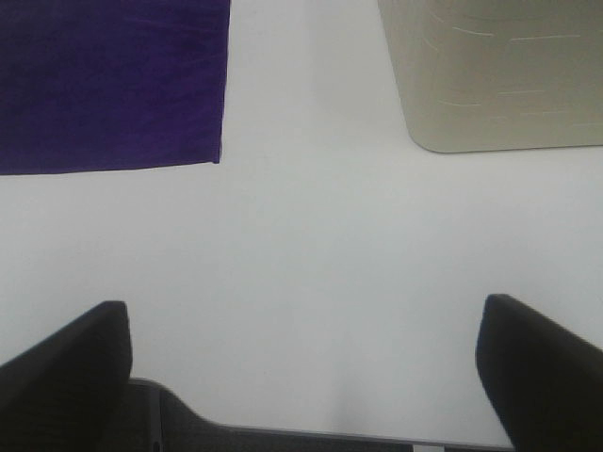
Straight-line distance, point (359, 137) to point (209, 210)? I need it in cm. Roughly 15.3 centimeters.
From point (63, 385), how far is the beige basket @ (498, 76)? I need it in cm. Roughly 33.9 centimeters.
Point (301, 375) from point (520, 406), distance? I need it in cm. Roughly 23.5 centimeters.
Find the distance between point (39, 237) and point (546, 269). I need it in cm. Roughly 39.9 centimeters.
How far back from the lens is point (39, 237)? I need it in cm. Roughly 38.5 centimeters.
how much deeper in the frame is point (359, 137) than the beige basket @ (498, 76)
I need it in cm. Roughly 9.5 centimeters.
